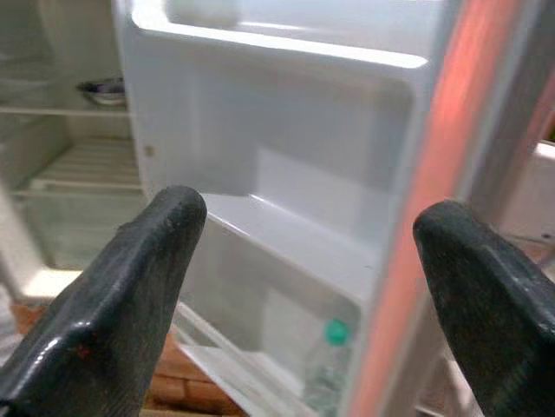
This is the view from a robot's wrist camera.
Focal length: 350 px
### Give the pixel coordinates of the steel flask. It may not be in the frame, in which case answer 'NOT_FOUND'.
NOT_FOUND

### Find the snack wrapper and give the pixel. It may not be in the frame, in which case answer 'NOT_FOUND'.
NOT_FOUND

